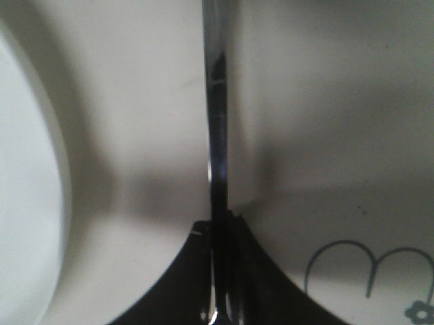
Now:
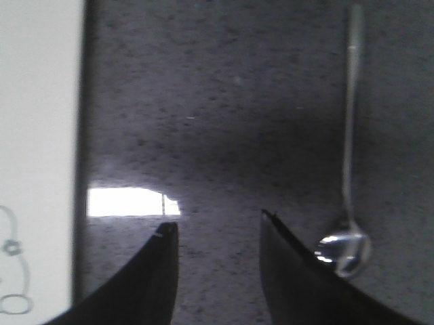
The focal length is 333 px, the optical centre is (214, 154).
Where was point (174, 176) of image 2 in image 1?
out of view
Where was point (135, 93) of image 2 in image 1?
out of view
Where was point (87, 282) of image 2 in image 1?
out of view
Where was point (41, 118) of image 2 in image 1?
out of view
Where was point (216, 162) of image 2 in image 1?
out of view
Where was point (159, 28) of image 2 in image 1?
out of view
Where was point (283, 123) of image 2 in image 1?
out of view
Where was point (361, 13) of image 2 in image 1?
out of view
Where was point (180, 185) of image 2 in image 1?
out of view
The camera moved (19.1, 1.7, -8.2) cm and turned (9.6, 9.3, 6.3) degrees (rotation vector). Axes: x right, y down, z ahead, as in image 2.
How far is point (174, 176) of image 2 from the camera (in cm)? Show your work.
In image 1: out of view, so can't triangulate
Depth by eye ≈ 21.7 cm
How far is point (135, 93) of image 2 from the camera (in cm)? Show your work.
In image 1: out of view, so can't triangulate
Depth by eye ≈ 21.1 cm
